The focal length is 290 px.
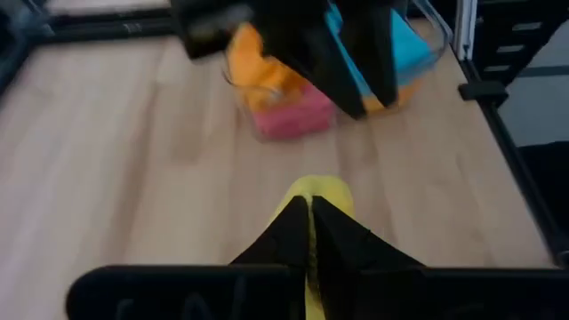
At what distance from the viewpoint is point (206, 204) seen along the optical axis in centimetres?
34.5

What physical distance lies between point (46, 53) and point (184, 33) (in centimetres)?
55.8

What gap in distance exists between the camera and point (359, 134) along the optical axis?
15.14 inches

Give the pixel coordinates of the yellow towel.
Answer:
(321, 188)

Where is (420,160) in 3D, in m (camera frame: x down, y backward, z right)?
(-0.003, -0.358, 0.167)

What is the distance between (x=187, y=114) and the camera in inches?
16.66

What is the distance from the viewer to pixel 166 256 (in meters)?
0.316

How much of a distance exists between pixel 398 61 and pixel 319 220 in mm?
300

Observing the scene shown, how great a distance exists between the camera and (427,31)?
480 mm

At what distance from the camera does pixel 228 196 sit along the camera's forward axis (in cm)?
34.9

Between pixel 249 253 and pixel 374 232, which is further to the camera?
pixel 374 232

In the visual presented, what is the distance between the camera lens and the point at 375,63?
18.3 cm

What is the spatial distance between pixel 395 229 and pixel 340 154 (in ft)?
0.369

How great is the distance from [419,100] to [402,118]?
44 mm

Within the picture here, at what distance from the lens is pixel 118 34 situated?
0.523 meters

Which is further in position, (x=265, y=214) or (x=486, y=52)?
(x=486, y=52)

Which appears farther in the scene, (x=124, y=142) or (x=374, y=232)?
(x=124, y=142)

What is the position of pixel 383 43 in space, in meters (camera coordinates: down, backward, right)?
(-0.073, -0.175, 0.059)
